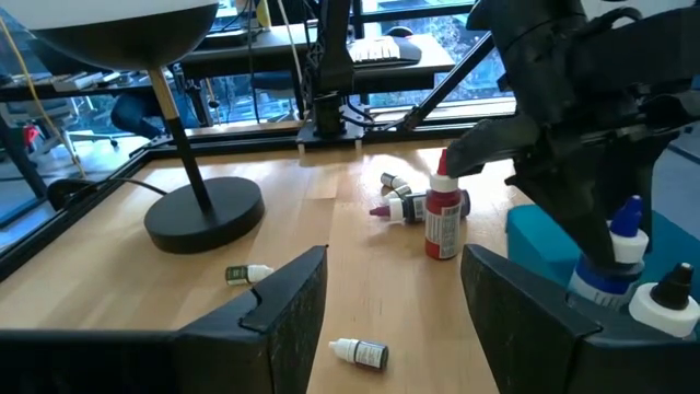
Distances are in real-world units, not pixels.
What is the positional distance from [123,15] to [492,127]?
1.029 ft

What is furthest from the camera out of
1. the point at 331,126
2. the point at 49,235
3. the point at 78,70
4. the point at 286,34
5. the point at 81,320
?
the point at 78,70

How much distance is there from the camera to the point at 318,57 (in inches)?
23.56

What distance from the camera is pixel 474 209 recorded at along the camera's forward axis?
45.8 centimetres

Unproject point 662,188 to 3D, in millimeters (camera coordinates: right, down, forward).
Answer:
(1746, -64, 1978)

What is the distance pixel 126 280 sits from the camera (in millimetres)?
397

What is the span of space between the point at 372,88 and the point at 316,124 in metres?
0.31

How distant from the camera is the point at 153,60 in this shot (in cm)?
35.9

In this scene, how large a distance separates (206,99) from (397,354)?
2160mm

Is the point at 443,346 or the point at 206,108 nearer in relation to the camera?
the point at 443,346

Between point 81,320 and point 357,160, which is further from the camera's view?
point 357,160

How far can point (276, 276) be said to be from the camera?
0.08 meters

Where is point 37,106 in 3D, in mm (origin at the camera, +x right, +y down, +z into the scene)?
(-2503, -742, 2782)

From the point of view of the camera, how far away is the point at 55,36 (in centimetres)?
30.6

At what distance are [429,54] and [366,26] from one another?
7.226 feet

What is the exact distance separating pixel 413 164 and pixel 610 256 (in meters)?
0.37

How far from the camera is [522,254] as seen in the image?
0.32m

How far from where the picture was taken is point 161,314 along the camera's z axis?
0.35 m

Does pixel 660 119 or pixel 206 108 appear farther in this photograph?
pixel 206 108

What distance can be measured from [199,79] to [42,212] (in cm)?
222.8

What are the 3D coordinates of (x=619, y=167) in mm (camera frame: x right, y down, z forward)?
(187, -23, 245)

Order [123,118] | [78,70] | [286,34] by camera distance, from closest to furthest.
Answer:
[286,34], [78,70], [123,118]

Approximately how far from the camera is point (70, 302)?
37.3 centimetres
